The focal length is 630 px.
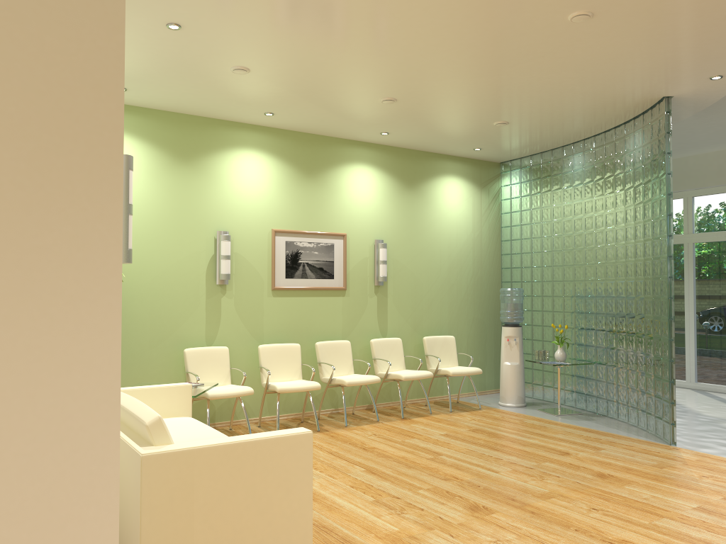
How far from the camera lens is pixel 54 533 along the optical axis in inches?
87.2

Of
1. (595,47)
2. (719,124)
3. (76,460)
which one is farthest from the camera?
(719,124)

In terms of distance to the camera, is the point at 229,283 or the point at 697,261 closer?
the point at 229,283

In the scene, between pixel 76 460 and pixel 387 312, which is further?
pixel 387 312

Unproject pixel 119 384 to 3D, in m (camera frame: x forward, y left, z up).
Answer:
(2.35, 0.91, -0.42)

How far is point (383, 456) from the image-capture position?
558cm

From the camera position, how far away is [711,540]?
369 cm

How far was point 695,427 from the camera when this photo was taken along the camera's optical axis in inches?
267

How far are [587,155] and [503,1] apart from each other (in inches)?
161

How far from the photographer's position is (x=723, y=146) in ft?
28.9

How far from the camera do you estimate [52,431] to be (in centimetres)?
222

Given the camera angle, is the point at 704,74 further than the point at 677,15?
Yes

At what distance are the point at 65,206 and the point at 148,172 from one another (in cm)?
441

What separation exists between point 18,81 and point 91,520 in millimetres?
1584

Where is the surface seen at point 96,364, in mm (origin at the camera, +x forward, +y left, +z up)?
(2304, 976, -339)

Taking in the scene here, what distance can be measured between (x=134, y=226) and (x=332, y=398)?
3028mm

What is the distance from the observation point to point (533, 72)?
5410 mm

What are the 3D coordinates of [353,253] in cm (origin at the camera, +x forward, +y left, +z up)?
(778, 12, 23)

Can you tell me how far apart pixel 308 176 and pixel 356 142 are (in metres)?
0.86

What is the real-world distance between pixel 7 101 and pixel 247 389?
14.5 ft

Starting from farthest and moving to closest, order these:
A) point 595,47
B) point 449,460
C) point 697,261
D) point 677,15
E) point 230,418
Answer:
point 697,261, point 230,418, point 449,460, point 595,47, point 677,15

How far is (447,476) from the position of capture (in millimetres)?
4981

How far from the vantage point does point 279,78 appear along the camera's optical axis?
556 centimetres
